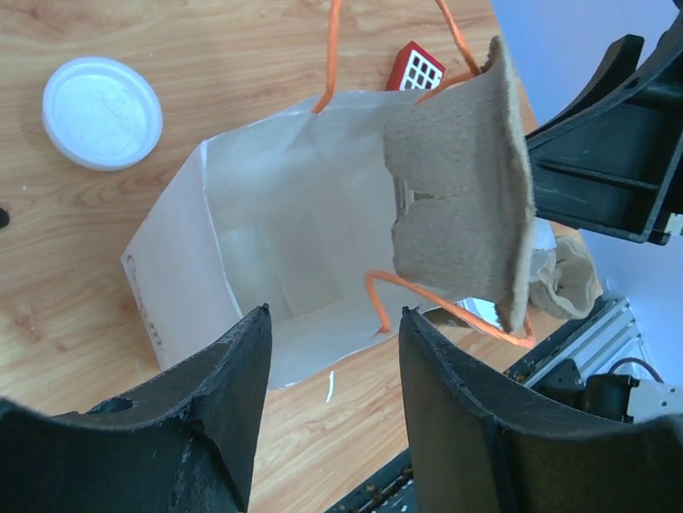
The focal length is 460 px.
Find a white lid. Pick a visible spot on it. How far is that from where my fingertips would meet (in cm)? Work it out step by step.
Where the fingertips would meet: pixel (334, 315), depth: about 14.9 cm
White lid: pixel (102, 122), depth: about 39.8 cm
Forward = object depth - fingertip depth = 39.8 - 14.9 = 24.9 cm
Right of the fingertips: about -20.4 cm
Down from the fingertips: about -13.8 cm
Total distance = sqrt(forward^2 + right^2 + down^2) = sqrt(24.9^2 + (-20.4)^2 + (-13.8)^2) = 35.0 cm
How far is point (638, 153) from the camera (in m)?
0.199
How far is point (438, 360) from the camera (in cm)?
9.8
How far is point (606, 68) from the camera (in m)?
0.239
